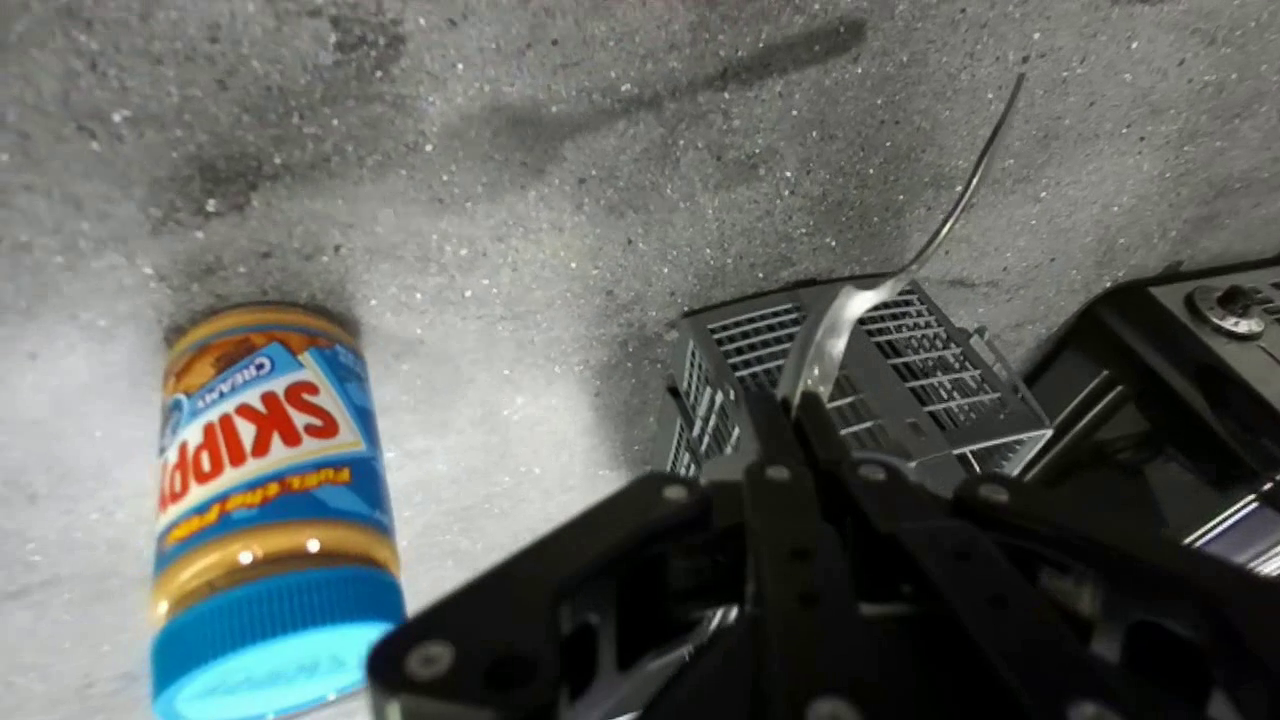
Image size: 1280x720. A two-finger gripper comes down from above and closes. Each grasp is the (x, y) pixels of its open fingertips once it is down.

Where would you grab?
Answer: [[935, 159], [1001, 170]]

